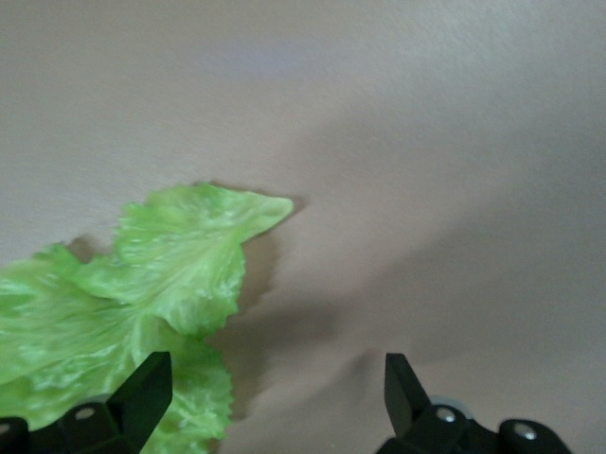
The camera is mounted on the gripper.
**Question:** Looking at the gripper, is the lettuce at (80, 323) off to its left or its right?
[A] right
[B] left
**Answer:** [B]

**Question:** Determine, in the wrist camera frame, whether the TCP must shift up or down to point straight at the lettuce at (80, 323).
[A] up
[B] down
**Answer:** [A]

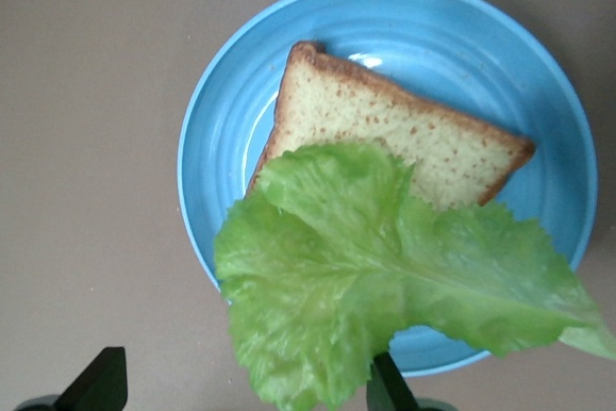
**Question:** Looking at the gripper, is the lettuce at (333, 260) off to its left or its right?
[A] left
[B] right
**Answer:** [B]

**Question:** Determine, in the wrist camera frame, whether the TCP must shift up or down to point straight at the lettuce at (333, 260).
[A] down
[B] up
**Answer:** [B]

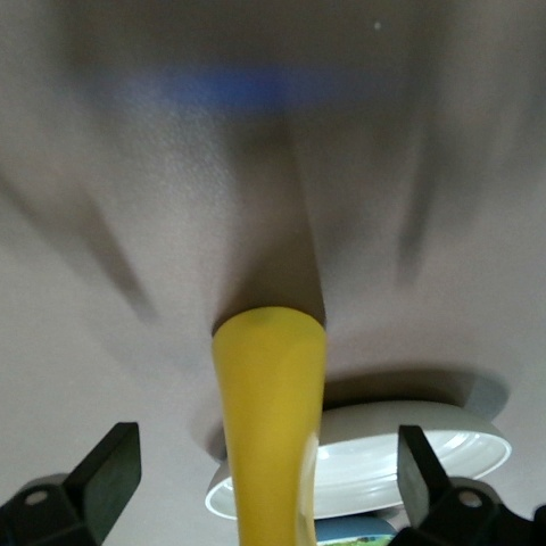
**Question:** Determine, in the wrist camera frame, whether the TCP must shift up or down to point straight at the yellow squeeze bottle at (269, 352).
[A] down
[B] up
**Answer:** [B]

